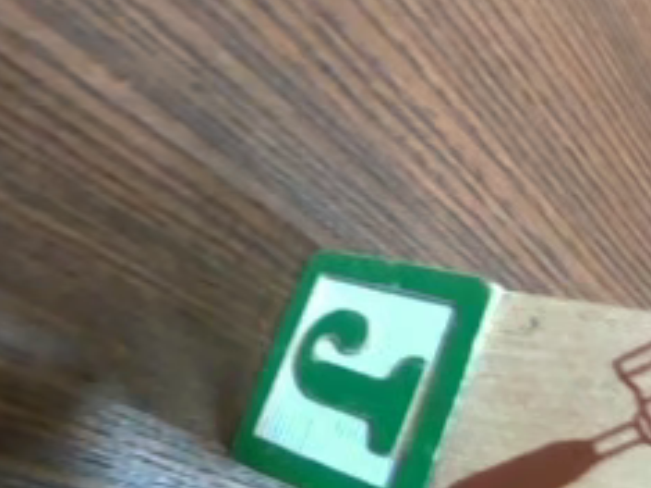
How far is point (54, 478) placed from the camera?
0.10m

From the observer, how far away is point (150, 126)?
0.10 metres

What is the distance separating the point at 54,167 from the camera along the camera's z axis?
0.304 ft

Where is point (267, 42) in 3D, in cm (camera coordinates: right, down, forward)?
(-0.7, -2.5, 11.2)

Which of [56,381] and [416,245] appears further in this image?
[416,245]

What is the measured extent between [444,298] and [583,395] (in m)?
0.02

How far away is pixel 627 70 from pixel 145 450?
132 mm

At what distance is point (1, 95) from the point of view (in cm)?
8.8

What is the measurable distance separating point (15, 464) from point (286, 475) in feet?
0.10

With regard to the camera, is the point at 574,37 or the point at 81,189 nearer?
the point at 81,189

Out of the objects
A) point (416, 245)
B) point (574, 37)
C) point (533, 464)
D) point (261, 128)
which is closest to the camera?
point (533, 464)

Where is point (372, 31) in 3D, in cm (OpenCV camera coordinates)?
(0.7, -3.0, 12.6)

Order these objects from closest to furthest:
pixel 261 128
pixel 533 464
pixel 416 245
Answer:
pixel 533 464, pixel 261 128, pixel 416 245

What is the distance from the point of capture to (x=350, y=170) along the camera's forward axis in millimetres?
125

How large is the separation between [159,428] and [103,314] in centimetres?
1.6

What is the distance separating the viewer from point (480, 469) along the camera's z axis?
92mm

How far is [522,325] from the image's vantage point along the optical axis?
0.10 meters

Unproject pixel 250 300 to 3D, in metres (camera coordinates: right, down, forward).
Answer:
(-0.009, 0.007, 0.114)

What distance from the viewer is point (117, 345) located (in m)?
0.10

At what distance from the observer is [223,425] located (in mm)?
113

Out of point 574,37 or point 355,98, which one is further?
point 574,37

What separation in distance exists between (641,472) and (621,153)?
4.66 inches

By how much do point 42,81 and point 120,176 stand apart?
13 mm
